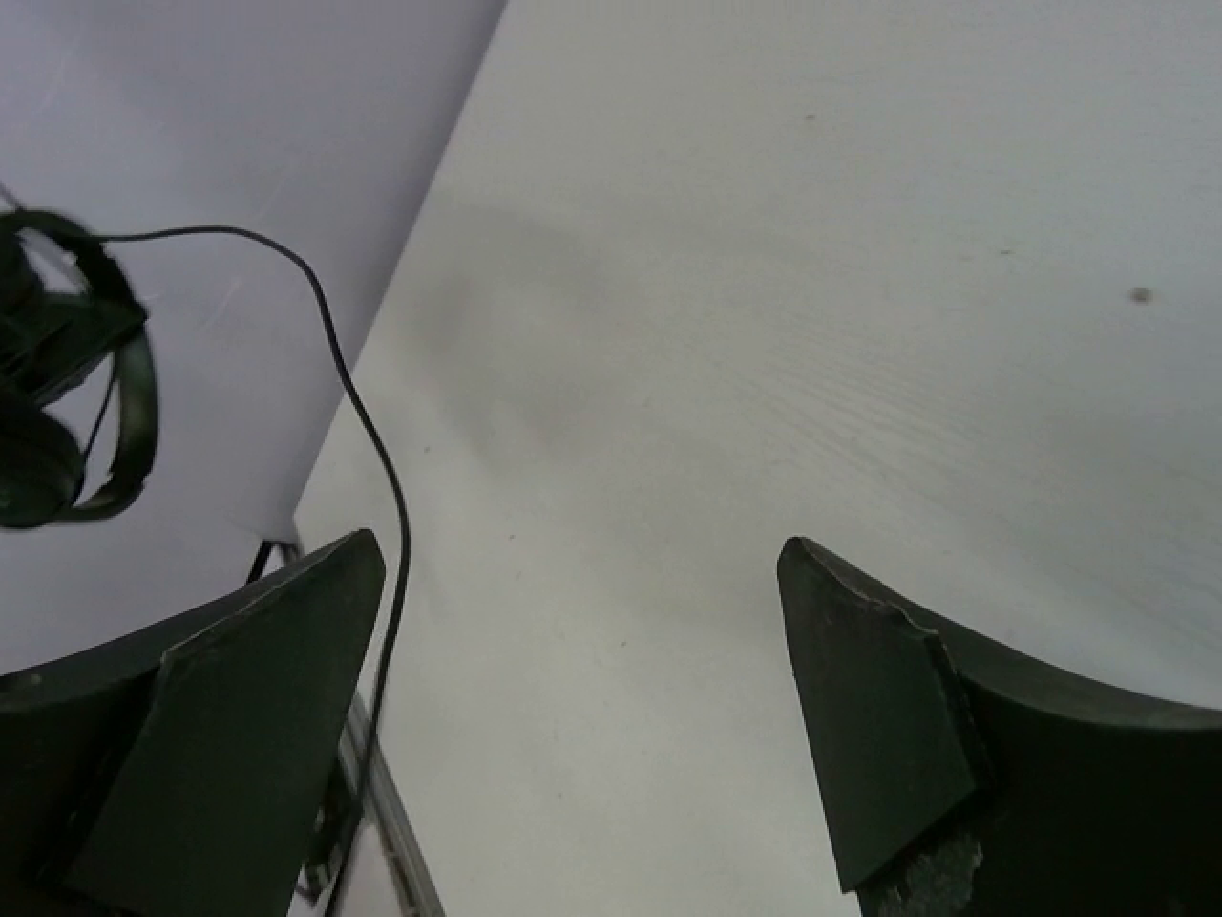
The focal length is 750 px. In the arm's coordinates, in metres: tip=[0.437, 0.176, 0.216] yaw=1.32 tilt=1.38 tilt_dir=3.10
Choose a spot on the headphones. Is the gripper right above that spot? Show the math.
Headphones: pixel (41, 453)
Spot straight below the gripper: (984, 661)
Gap right in the picture ≈ -0.272 m
Gap up in the picture ≈ 0.087 m
Picture right, in the arm's axes = (cos(yaw), sin(yaw)) = (cos(1.32), sin(1.32)) = (0.248, 0.969)
Picture up, in the arm's axes = (-sin(yaw), cos(yaw)) = (-0.969, 0.248)
Move = gap right * picture right + gap up * picture up = -0.272 * (0.248, 0.969) + 0.087 * (-0.969, 0.248) = (-0.152, -0.242) m
Goal = tip + move = (0.437, 0.176) + (-0.152, -0.242) = (0.285, -0.066) m
Distance to move = sqrt((-0.152)^2 + (-0.242)^2) = 0.286 m
Lined up (within 0.02 m)? 0.286 >= 0.02, so no
